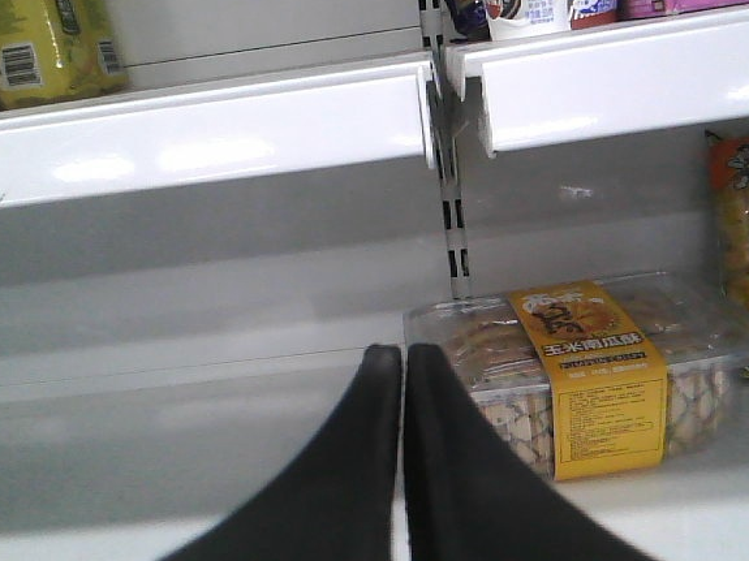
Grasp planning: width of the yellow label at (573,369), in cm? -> 8.1 centimeters
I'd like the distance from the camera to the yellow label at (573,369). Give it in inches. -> 17.1 inches
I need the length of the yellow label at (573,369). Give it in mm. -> 159 millimeters
